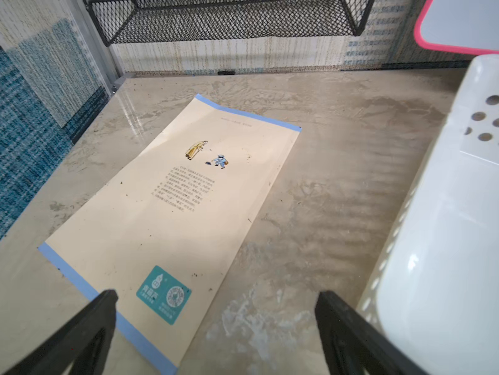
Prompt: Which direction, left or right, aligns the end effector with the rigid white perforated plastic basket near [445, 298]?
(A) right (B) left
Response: A

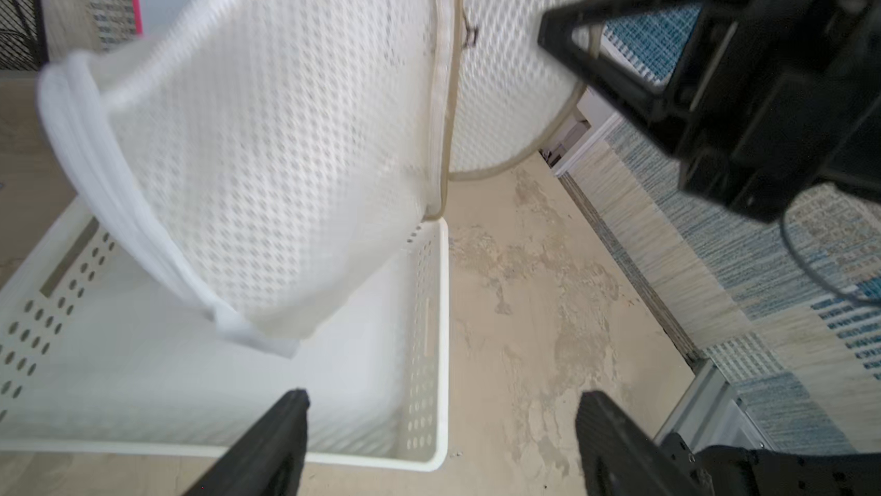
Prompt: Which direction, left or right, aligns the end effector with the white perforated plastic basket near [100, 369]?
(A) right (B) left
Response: B

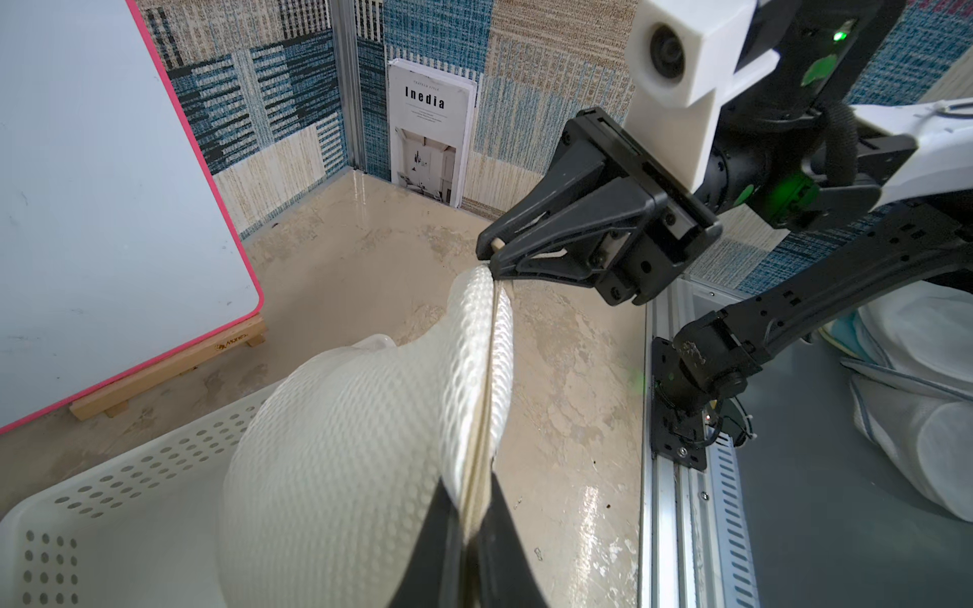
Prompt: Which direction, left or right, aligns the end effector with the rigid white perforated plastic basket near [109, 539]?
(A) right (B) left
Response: B

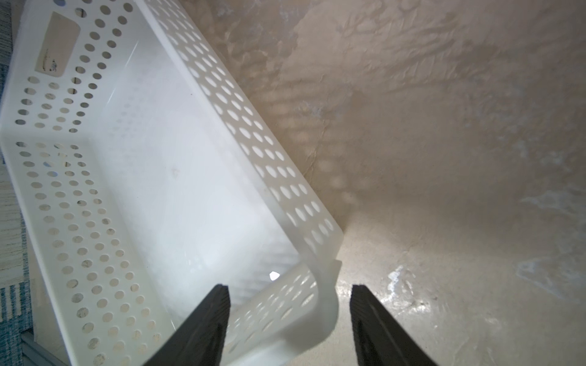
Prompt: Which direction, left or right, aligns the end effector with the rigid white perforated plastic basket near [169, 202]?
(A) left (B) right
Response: A

